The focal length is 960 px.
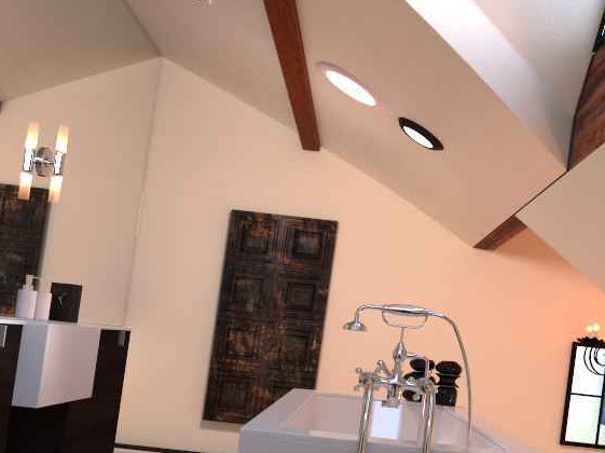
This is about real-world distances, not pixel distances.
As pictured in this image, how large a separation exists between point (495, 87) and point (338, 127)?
212 cm

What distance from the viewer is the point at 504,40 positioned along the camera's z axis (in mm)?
3090

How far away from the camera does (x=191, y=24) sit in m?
4.85

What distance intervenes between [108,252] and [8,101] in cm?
171

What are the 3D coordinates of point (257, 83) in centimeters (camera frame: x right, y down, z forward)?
(-24, -76, 528)

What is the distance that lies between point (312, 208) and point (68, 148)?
1818mm

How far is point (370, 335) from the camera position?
18.9 feet

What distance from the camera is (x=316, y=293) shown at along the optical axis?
5.77 m

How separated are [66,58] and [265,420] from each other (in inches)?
91.4

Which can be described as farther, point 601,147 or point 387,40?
point 387,40

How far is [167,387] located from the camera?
580 cm

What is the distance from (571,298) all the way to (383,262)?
117 centimetres

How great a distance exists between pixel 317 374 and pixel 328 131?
1.47 metres

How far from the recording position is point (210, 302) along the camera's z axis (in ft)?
19.2

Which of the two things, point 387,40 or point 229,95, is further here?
point 229,95

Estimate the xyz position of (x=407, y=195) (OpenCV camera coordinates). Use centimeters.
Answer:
(63, -18, 573)

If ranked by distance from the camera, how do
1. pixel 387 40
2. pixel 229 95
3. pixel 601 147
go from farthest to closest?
pixel 229 95, pixel 387 40, pixel 601 147

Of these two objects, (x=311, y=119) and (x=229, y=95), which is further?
(x=229, y=95)

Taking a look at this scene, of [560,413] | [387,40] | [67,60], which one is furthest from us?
[560,413]

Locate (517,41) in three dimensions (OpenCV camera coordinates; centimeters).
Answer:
(69, -59, 310)

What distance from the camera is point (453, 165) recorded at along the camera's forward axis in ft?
14.0

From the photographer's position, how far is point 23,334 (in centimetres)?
305

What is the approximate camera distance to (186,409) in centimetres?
578
